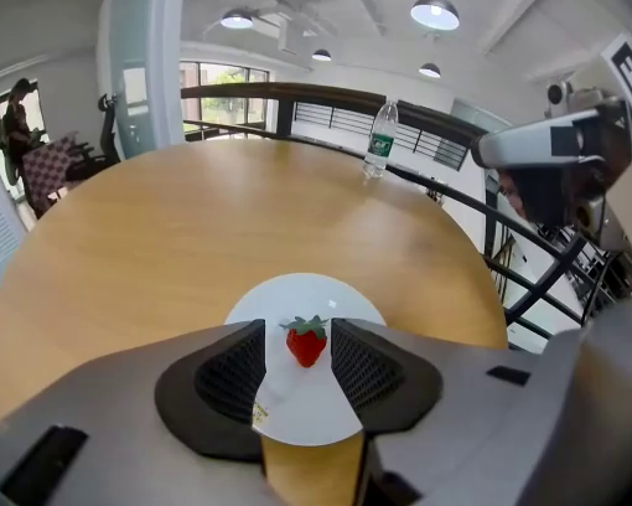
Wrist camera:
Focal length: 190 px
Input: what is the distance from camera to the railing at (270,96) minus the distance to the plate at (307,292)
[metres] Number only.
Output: 0.428
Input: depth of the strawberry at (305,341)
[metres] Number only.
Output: 0.127
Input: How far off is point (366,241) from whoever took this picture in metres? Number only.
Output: 0.285
